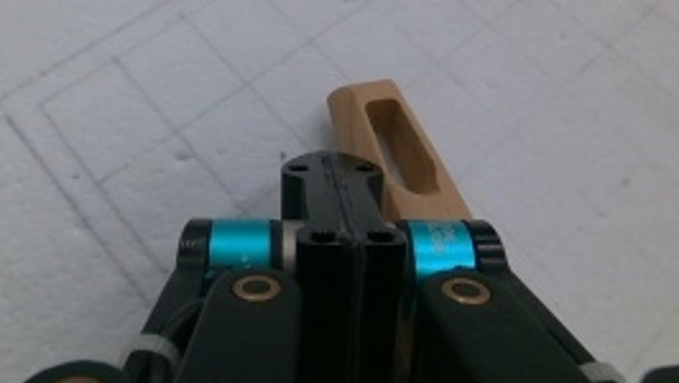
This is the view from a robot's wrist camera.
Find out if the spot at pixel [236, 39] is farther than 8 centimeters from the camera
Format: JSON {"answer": true}
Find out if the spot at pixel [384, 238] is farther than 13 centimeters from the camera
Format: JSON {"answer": false}
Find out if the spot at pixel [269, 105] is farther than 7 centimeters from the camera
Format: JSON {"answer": true}
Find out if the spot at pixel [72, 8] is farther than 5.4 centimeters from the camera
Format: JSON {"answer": true}
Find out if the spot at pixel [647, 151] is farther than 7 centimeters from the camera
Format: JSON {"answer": true}
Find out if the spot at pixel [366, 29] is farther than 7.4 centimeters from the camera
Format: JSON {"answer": true}
